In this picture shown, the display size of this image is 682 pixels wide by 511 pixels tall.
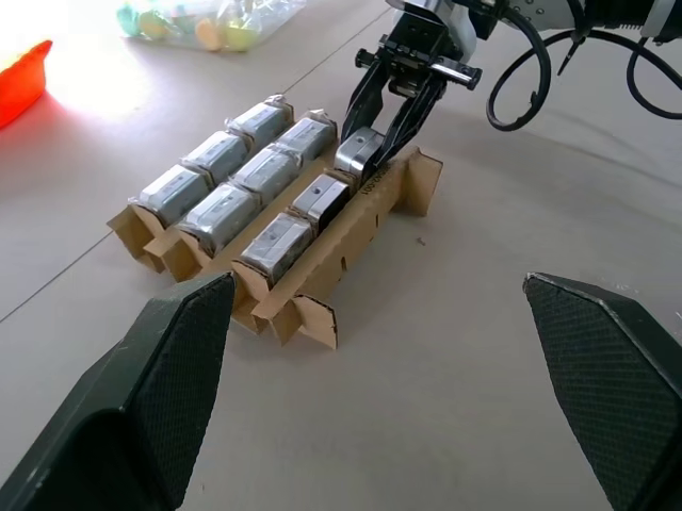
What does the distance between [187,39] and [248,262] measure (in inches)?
14.43

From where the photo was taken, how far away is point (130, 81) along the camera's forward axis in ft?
1.44

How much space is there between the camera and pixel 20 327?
0.26m

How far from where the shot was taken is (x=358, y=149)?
0.953 feet

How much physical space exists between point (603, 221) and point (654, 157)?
107 millimetres

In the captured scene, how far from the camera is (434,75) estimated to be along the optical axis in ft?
0.94

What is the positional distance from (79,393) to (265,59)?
19.34 inches

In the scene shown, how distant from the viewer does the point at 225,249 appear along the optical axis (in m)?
0.26

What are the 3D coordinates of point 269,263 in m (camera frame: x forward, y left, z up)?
(0.241, 0.041, -0.003)

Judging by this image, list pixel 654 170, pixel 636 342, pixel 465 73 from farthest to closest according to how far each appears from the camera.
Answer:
pixel 654 170 → pixel 465 73 → pixel 636 342

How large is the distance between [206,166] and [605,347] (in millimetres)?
273

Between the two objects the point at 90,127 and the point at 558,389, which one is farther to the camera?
the point at 90,127

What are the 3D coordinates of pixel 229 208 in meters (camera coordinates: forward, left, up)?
(0.263, 0.070, 0.032)

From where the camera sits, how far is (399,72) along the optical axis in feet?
1.00

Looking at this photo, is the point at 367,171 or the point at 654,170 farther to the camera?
the point at 654,170

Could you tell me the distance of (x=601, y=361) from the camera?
2.86 inches

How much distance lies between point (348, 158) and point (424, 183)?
0.211 feet

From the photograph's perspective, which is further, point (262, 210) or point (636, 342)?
point (262, 210)

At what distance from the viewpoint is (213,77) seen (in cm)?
44.8

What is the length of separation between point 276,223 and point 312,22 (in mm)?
393

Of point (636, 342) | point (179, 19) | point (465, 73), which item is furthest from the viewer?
point (179, 19)

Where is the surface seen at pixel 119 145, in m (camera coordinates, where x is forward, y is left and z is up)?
(0.373, 0.198, 0.102)

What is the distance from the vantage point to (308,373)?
9.61 inches
